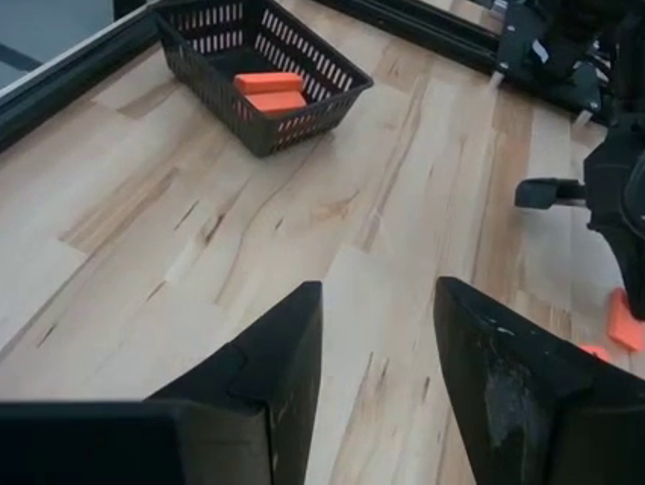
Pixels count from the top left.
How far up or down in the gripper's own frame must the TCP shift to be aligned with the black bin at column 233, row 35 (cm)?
Up 5.9 cm
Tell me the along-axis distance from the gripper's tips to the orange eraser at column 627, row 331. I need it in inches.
Approx. 8.3 in
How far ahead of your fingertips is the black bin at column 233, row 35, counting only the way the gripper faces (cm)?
Approx. 38.4 cm
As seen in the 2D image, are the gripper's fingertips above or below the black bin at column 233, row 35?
Below
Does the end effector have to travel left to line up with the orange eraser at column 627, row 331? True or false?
False
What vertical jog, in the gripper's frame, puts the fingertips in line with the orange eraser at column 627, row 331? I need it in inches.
Down 5.7 in
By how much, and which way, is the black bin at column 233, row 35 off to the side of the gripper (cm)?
Left 10.9 cm
